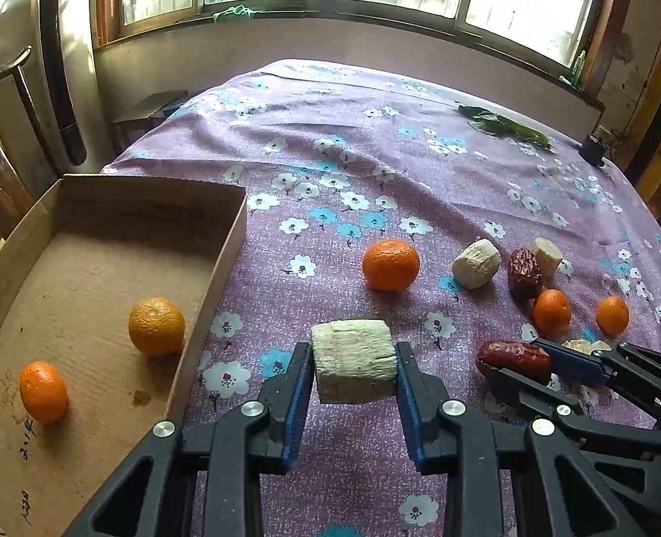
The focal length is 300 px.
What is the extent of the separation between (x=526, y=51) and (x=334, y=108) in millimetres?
1214

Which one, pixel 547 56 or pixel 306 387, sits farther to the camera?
pixel 547 56

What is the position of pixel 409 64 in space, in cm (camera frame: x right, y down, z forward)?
(31.3, -85.9, 102.1)

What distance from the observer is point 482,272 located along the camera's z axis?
0.190 m

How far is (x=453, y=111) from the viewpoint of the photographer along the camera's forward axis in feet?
1.509

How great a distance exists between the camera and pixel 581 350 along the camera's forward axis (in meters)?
0.145

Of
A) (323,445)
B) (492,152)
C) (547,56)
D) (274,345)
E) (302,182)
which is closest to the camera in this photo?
(323,445)

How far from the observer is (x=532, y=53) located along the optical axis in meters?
0.852

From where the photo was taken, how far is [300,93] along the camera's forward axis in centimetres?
43.5

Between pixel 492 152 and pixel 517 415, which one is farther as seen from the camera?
pixel 492 152

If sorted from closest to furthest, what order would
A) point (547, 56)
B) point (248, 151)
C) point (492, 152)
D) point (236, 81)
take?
point (248, 151)
point (492, 152)
point (236, 81)
point (547, 56)

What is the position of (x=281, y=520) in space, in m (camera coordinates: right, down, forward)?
(-0.027, 0.120, 0.106)

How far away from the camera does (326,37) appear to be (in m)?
0.997

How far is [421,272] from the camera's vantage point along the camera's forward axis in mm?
210

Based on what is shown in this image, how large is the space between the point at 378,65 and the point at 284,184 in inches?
44.82

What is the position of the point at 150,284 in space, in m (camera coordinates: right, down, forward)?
(-0.122, 0.010, 0.177)

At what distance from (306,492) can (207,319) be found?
4.13 inches

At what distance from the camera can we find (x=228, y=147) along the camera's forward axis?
0.301 m

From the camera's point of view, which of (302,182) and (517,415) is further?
(302,182)

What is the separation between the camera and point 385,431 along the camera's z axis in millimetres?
140

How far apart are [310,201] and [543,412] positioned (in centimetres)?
22.7

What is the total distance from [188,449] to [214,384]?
0.086 m
